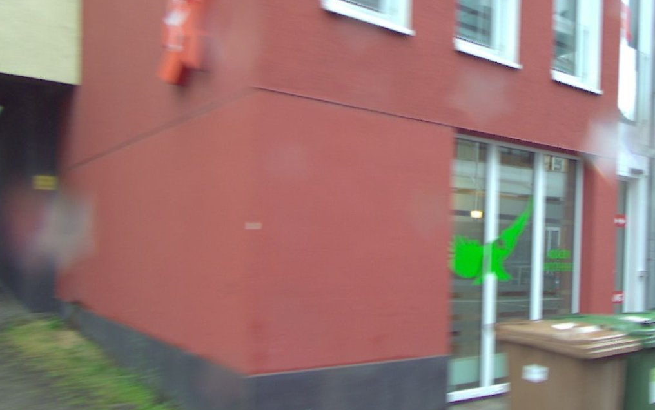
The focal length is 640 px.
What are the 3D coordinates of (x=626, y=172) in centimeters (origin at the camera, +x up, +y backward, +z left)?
(41, -793, -378)

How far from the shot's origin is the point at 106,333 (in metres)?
7.78

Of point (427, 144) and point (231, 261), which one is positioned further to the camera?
point (427, 144)

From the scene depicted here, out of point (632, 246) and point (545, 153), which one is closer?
point (545, 153)

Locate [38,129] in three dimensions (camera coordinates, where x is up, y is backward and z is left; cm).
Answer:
(114, -1071, 461)

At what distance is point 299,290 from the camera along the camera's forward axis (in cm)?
469

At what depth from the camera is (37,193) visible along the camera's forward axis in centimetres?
1064

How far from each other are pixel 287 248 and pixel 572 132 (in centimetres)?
361

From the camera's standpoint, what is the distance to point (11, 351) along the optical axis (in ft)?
25.1

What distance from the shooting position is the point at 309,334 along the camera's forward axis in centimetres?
472

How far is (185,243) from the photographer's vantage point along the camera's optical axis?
5.62 meters

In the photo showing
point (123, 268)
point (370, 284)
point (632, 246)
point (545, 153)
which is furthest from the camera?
point (632, 246)

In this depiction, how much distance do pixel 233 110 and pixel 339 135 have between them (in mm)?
809

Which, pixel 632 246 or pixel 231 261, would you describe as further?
pixel 632 246

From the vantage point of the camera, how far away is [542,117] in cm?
634

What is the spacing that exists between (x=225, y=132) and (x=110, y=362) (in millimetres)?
3733

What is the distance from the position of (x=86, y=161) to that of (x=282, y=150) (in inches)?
206

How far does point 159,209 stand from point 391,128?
8.03 ft

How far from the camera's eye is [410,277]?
5291 mm

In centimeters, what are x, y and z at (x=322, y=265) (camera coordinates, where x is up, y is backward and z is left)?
(-44, -482, 3)

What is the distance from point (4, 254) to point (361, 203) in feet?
35.5

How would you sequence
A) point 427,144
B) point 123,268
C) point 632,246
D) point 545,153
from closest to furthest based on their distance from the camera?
point 427,144 < point 545,153 < point 123,268 < point 632,246

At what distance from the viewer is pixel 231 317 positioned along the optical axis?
4.76 m
